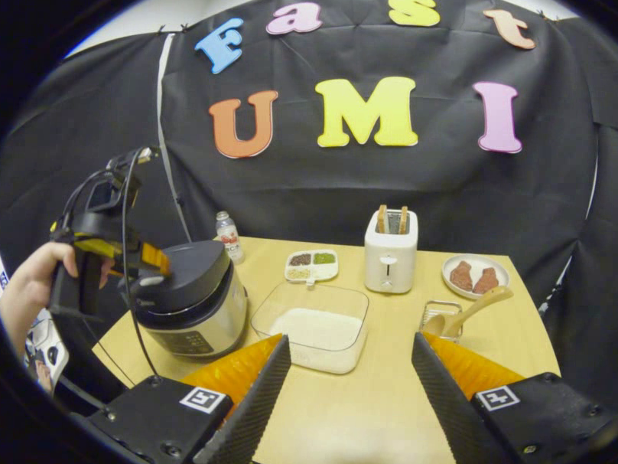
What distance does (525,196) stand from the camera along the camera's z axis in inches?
23.92

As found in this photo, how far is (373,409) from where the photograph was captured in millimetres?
292

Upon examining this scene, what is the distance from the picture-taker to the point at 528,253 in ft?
2.19

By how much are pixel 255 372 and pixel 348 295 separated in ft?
1.65

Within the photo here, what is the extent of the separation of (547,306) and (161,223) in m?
1.80

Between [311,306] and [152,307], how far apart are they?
0.35 meters

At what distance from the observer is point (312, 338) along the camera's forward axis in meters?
0.46

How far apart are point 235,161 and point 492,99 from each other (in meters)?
1.00

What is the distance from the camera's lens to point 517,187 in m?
0.61

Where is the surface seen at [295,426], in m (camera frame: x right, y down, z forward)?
(-0.040, 0.353, 0.280)

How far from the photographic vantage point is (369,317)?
0.51 meters

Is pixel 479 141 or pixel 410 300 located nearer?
pixel 410 300

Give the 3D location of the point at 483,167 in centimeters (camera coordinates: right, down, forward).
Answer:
(56.9, -25.9, 64.7)

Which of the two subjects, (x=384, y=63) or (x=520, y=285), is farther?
(x=384, y=63)

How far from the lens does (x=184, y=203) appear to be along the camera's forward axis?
1086 millimetres

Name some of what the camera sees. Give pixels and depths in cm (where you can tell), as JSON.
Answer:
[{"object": "bottle", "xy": [226, 236]}, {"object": "chopstick holder", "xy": [441, 318], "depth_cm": 36.4}, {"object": "white toaster", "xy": [391, 261], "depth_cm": 52.6}, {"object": "rice cooker", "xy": [190, 299], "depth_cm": 34.7}, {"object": "small divided dish", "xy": [311, 265], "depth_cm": 73.3}]

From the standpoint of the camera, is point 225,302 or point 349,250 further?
point 349,250

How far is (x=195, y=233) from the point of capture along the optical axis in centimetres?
114.5
